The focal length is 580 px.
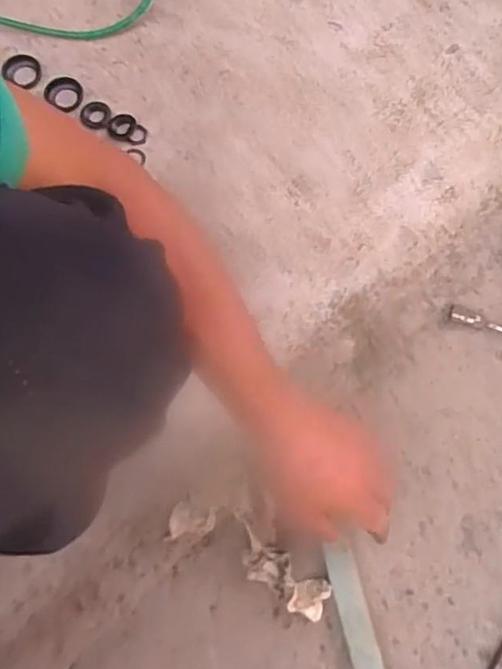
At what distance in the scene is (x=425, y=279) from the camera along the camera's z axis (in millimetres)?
704

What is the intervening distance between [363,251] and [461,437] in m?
0.235

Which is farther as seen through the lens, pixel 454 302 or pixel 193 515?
pixel 454 302

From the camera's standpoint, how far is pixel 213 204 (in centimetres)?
67.0

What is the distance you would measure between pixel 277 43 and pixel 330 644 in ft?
2.170

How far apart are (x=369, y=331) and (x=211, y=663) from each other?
0.348 m

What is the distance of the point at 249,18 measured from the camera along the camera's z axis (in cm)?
69.8

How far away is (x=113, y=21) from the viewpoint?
0.686m

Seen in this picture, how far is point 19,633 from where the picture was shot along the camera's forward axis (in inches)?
25.58

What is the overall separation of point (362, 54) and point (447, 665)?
676 millimetres

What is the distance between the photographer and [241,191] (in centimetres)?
67.2

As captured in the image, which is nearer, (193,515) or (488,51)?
(193,515)

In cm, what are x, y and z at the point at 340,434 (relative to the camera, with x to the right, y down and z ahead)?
(8.4, 8.2, 54.5)

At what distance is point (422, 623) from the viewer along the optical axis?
617 mm

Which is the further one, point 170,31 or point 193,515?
point 170,31

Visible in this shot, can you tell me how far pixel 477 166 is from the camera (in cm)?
70.0

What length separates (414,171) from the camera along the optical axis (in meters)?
0.682

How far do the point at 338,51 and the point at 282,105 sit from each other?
114mm

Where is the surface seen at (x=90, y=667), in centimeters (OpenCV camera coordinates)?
(-13.5, 28.7, 64.7)

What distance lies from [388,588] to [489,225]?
426 mm

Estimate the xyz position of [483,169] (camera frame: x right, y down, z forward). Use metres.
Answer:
(0.307, -0.218, 0.703)
